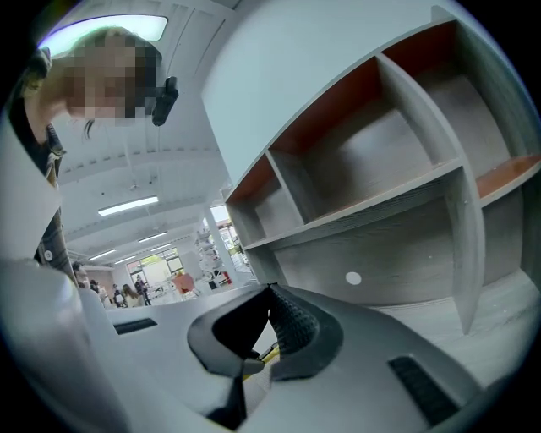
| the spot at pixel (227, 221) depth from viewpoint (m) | 4.21 |
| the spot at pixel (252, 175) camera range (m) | 0.40 |
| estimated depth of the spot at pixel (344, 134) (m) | 0.26 |
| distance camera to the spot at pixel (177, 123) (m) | 1.25 |
